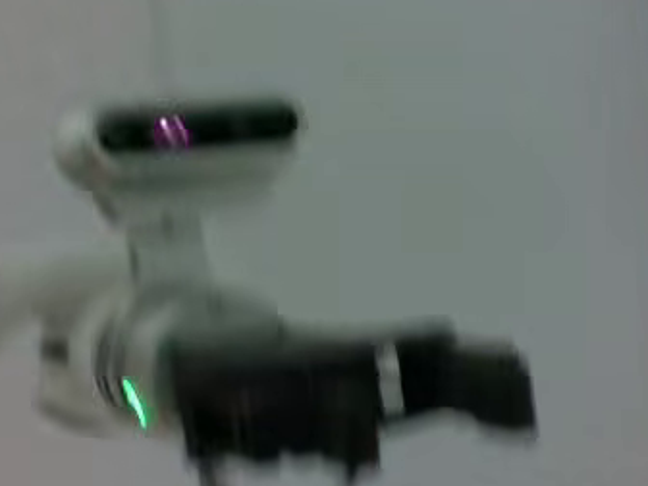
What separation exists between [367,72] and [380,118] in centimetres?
3.4

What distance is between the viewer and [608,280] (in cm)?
86.9

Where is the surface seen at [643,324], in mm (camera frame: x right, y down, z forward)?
(240, 62, 876)

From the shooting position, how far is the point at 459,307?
2.777 ft

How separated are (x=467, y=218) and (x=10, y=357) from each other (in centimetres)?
33.1

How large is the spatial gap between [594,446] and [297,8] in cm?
38.9

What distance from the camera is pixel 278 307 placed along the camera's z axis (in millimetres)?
817

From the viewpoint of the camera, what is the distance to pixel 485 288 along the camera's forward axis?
85.0cm

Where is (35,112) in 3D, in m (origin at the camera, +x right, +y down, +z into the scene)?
(-0.191, -0.086, 0.780)

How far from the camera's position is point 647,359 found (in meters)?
0.88

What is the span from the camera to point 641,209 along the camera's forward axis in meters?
0.87

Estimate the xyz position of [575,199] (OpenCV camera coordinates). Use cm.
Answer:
(18.7, -3.2, 86.3)

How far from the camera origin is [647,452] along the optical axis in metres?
0.88

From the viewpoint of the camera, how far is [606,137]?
86.6cm

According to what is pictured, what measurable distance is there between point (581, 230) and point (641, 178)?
0.06 m

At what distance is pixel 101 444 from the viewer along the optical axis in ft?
2.60

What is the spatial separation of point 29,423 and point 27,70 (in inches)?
9.20
